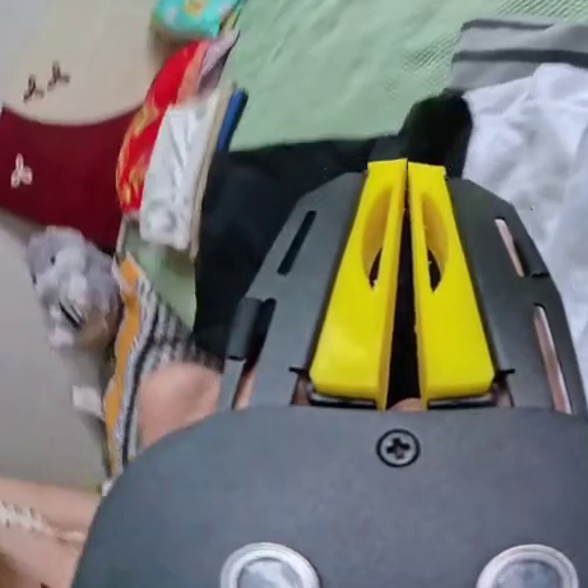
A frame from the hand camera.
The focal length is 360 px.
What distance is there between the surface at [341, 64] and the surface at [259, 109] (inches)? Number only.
8.3

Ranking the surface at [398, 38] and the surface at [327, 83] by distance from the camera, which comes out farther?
surface at [327, 83]

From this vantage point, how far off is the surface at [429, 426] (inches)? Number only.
2.1

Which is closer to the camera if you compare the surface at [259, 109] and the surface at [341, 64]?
surface at [341, 64]

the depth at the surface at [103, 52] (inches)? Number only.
37.4

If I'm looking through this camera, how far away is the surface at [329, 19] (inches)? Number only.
17.3

